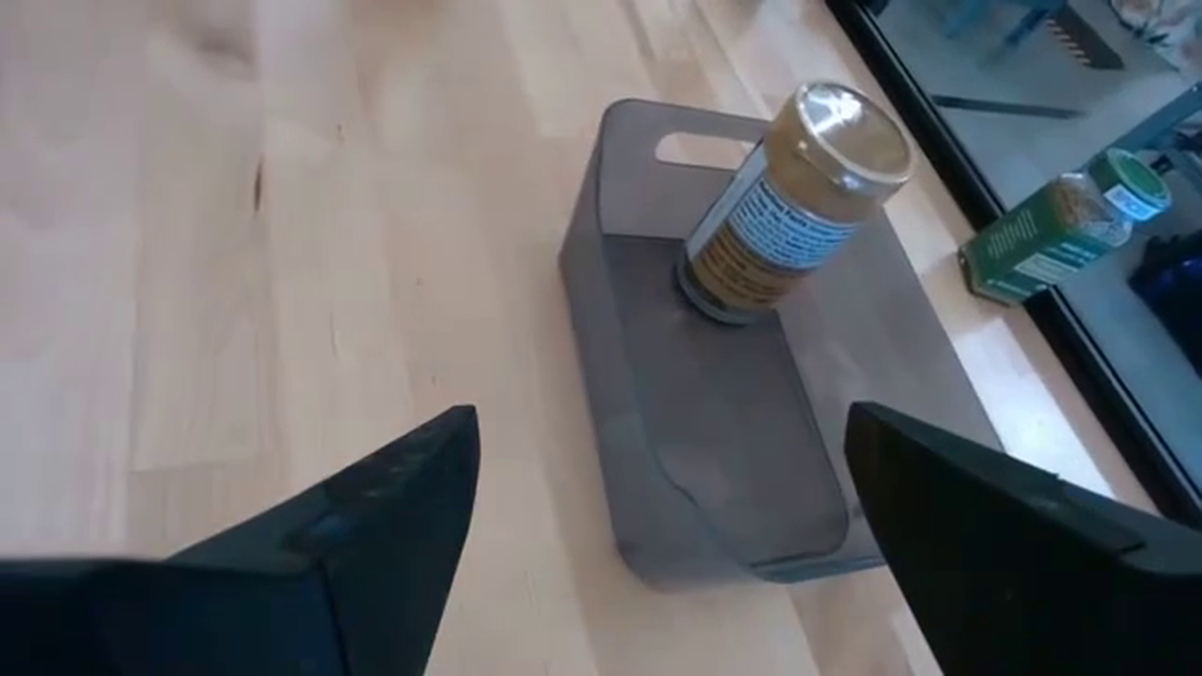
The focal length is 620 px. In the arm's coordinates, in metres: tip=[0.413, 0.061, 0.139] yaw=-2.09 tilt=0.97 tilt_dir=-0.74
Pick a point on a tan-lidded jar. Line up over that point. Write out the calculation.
Tan-lidded jar: pixel (789, 207)
Spot straight below the gripper: (505, 592)
Gap right in the picture ≈ 0.089 m
Gap up in the picture ≈ 0.138 m
Picture right, in the arm's axes = (cos(yaw), sin(yaw)) = (cos(-2.09), sin(-2.09)) = (-0.496, -0.868)
Picture up, in the arm's axes = (-sin(yaw), cos(yaw)) = (0.868, -0.496)
Move = gap right × picture right + gap up × picture up = 0.089 × (-0.496, -0.868) + 0.138 × (0.868, -0.496) = (0.076, -0.146) m
Target = tip + move = (0.413, 0.061) + (0.076, -0.146) = (0.489, -0.085) m
Distance to move = √(0.076² + (-0.146)²) = 0.165 m
Lined up already (within 0.02 m)? 0.165 ≥ 0.02, so no
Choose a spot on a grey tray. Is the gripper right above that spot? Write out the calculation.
Grey tray: pixel (754, 451)
Spot straight below the gripper: (505, 592)
Gap right in the picture ≈ 0.114 m
Gap up in the picture ≈ 0.071 m
Picture right, in the arm's axes = (cos(yaw), sin(yaw)) = (cos(-2.09), sin(-2.09)) = (-0.496, -0.868)
Picture up, in the arm's axes = (-sin(yaw), cos(yaw)) = (0.868, -0.496)
Move = gap right × picture right + gap up × picture up = 0.114 × (-0.496, -0.868) + 0.071 × (0.868, -0.496) = (0.005, -0.134) m
Target = tip + move = (0.413, 0.061) + (0.005, -0.134) = (0.418, -0.073) m
Distance to move = √(0.005² + (-0.134)²) = 0.134 m
Lined up (within 0.02 m)? 0.134 ≥ 0.02, so no
